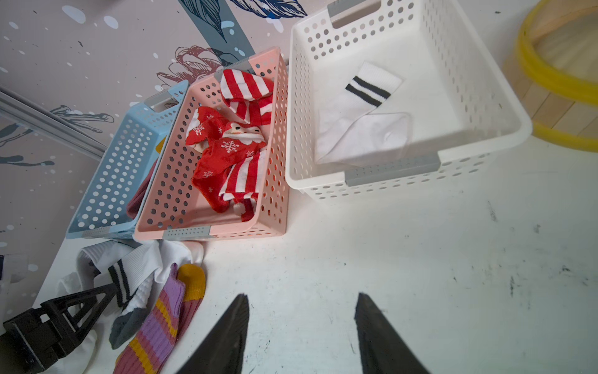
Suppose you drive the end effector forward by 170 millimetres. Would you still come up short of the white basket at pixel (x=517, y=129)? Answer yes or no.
no
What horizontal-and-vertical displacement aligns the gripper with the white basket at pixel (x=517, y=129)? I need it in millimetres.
right by 170 millimetres and up by 51 millimetres
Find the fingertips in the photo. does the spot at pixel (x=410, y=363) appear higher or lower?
lower
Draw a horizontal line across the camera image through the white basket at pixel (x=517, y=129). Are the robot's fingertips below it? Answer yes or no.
yes
